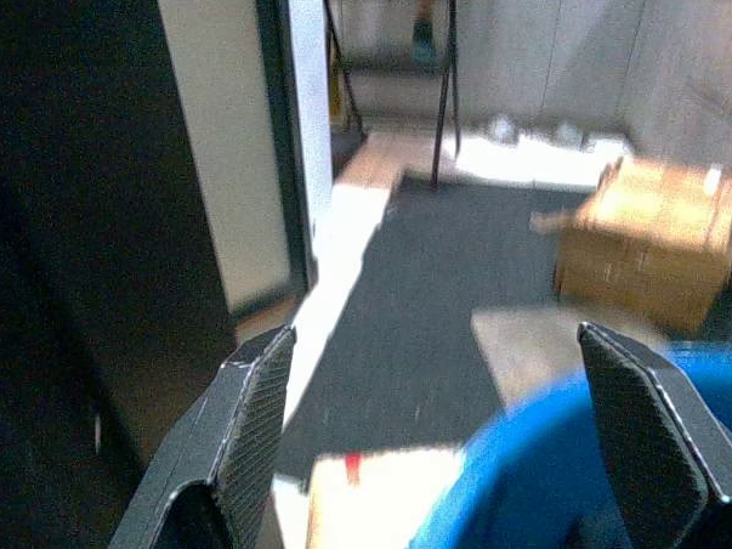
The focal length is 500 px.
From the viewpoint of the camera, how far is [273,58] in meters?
0.873

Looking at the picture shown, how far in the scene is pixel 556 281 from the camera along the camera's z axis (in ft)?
3.581

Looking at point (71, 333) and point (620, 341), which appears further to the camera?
point (71, 333)

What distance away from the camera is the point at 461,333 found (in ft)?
3.246

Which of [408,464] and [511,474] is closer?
[511,474]

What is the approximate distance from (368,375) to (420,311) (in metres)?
0.218

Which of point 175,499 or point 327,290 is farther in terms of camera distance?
point 327,290

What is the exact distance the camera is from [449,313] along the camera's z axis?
1.045 metres

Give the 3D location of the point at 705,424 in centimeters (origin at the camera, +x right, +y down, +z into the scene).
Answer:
(5.0, 2.2, 7.2)

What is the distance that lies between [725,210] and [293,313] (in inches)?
35.63

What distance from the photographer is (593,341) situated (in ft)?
0.337

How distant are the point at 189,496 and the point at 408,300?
1.027 meters

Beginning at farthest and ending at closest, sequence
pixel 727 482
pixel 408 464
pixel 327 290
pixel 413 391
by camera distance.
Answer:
pixel 327 290
pixel 413 391
pixel 408 464
pixel 727 482

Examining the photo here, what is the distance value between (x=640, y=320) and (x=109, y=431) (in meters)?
1.058

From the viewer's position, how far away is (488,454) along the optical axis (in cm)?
17.0

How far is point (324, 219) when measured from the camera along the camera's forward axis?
3.852ft

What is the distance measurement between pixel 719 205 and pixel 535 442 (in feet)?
3.507

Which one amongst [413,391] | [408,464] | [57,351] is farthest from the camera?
[413,391]

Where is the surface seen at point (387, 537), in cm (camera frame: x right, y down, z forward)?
(2.0, 24.3, 45.5)

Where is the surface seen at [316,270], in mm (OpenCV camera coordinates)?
(-111, -9, 1125)

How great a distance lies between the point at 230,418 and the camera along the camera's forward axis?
77 mm

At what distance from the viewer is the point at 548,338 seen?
969 mm
